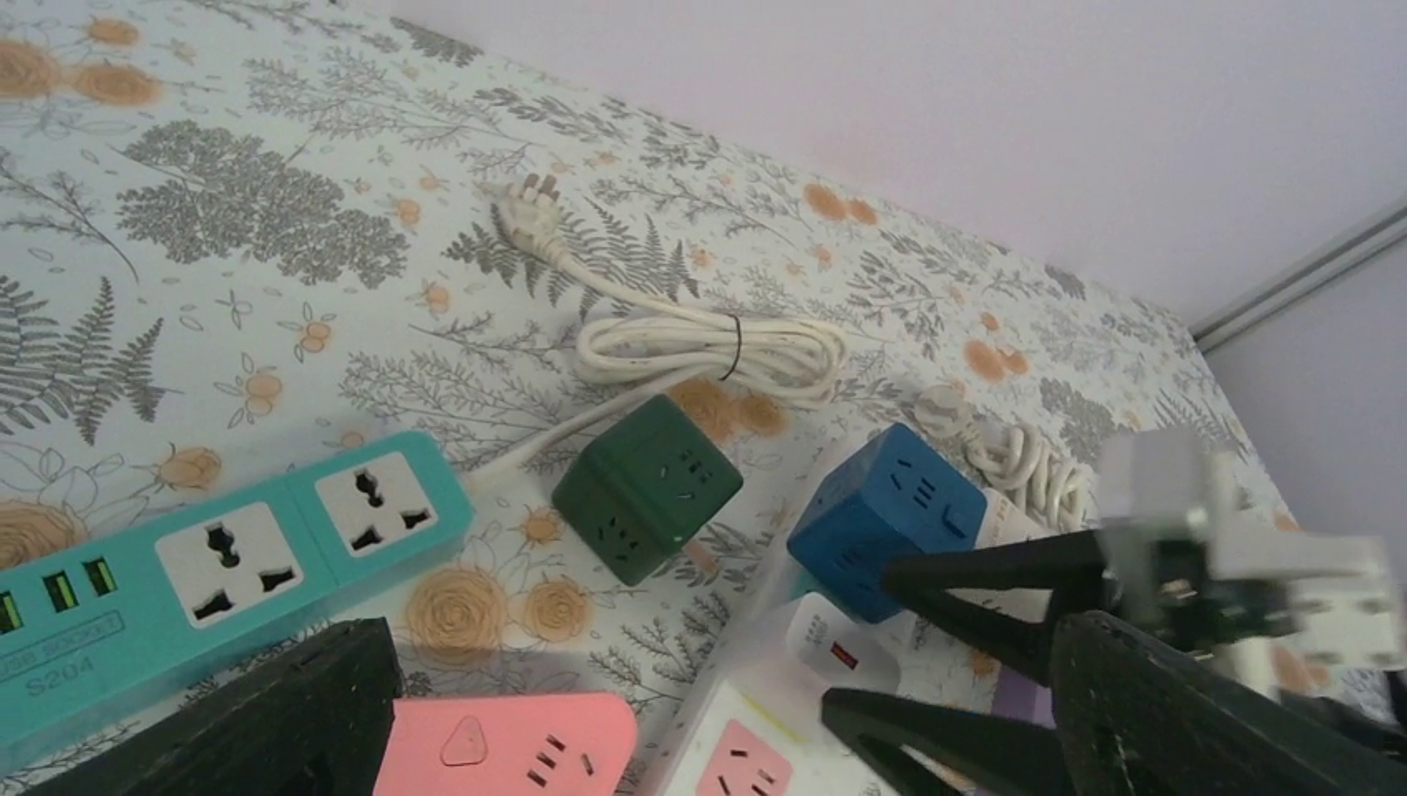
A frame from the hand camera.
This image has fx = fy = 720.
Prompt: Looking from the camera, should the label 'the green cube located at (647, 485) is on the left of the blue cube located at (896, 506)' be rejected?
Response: no

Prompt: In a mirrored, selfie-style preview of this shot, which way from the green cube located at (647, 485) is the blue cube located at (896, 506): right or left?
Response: left

